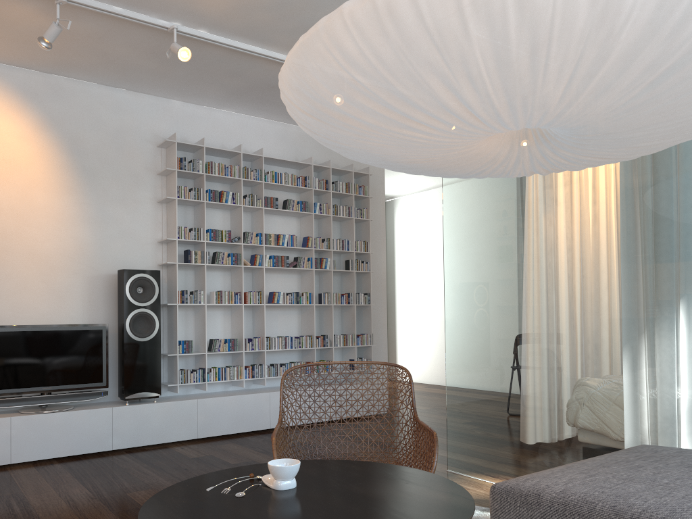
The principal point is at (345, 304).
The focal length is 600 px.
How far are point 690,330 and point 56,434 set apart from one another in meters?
3.84

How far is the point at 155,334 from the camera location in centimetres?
452

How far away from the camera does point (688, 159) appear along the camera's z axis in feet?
8.30

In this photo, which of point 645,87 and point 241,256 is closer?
point 645,87

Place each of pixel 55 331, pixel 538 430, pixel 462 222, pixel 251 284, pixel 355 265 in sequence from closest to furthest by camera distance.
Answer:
pixel 538 430
pixel 462 222
pixel 55 331
pixel 251 284
pixel 355 265

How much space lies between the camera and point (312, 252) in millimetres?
5514

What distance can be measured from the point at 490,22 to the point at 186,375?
4.05m

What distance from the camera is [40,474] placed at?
372 centimetres

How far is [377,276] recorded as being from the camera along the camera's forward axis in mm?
6234

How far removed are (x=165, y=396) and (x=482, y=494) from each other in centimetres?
280

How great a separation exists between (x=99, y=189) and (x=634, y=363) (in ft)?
12.8

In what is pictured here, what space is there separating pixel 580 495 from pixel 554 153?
1.05 metres

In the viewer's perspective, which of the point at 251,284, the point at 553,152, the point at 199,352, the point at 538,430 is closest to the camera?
the point at 553,152

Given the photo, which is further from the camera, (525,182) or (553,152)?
(525,182)

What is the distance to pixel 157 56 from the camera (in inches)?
164

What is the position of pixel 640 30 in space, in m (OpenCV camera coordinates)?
(0.60, -0.56, 1.21)

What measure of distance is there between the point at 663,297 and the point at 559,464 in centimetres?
98

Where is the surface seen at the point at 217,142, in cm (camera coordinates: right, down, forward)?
(-112, -141, 521)

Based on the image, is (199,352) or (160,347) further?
(199,352)

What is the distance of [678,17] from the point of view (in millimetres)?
1186

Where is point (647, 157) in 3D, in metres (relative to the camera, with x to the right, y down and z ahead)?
(1.35, -0.66, 2.67)

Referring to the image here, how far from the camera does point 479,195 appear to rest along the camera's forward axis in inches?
136

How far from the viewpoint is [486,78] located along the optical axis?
53.3 inches
